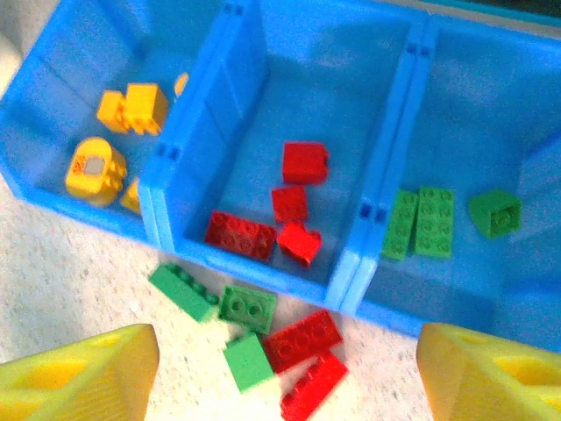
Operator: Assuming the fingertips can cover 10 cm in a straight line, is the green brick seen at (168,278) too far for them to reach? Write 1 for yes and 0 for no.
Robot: 1
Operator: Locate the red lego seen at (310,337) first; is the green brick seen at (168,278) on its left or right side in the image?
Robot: Left
